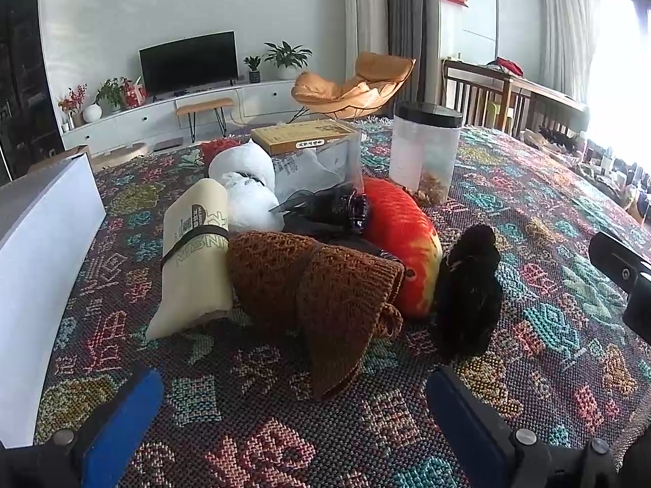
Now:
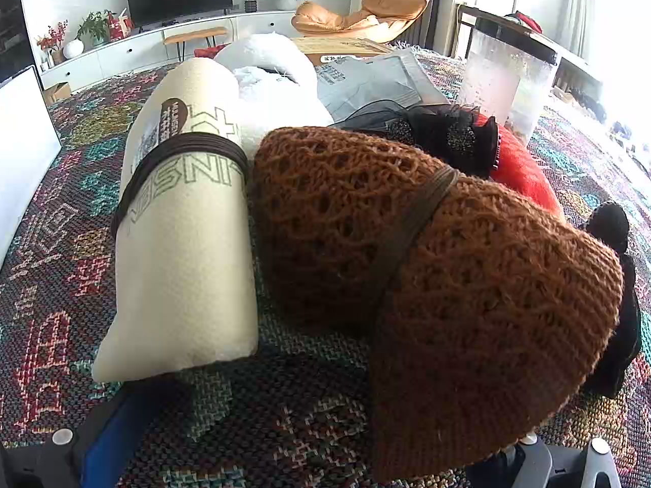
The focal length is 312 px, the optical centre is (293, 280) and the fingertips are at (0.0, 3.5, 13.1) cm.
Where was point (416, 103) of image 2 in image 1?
[338, 184]
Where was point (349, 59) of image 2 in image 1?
[308, 150]
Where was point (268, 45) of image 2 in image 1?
[243, 154]
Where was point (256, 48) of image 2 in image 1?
[235, 157]
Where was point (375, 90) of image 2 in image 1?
[310, 179]
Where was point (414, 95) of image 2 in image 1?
[337, 179]
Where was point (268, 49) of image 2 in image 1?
[243, 157]
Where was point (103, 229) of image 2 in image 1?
[146, 269]
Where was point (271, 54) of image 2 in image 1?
[245, 162]
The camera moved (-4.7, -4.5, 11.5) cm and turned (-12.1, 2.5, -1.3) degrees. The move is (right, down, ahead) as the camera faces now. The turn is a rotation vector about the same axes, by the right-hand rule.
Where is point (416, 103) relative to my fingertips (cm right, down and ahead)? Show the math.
In image 1: (338, 184)
Lens distortion: too large to triangulate
Depth by eye ≈ 17.7 cm
Right of the camera ≈ 8.4 cm
Down from the camera ≈ -12.1 cm
Offset = (right, down, depth) − fingertips = (8.4, -12.1, 17.7) − (0.0, 3.5, 13.1) = (8.4, -15.6, 4.6) cm
Is that point where the fingertips would close? no
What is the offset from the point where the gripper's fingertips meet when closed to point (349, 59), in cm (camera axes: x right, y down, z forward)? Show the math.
In image 1: (308, 150)
Lens distortion: too large to triangulate
Depth by eye ≈ 22.4 cm
Right of the camera ≈ 5.0 cm
Down from the camera ≈ -19.6 cm
Offset = (right, down, depth) − fingertips = (5.0, -19.6, 22.4) − (0.0, 3.5, 13.1) = (5.0, -23.1, 9.3) cm
Is that point where the fingertips would close? no
